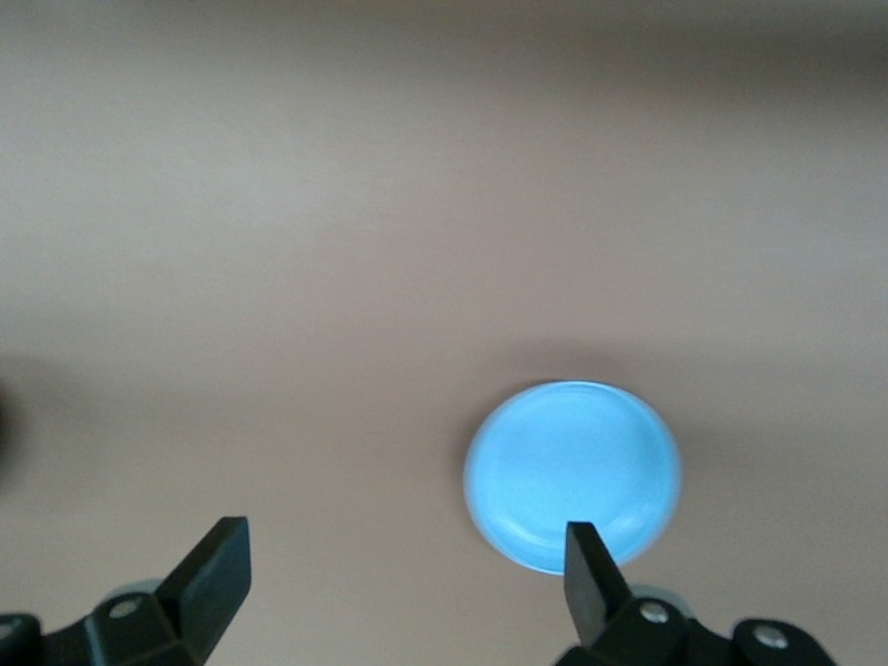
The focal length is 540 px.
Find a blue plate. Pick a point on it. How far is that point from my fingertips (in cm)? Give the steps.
Where the fingertips would meet: pixel (412, 530), depth ≈ 16.4 cm
Blue plate: pixel (580, 451), depth ≈ 53.7 cm
Forward = object depth − fingertip depth = 53.7 − 16.4 = 37.3 cm
Right of the fingertips ≈ 14.4 cm
Down from the fingertips ≈ 5.7 cm
Total distance = √(forward² + right² + down²) = √(37.3² + 14.4² + 5.7²) = 40.4 cm
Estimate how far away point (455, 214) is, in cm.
51.1
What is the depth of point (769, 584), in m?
0.55
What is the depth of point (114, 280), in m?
0.53
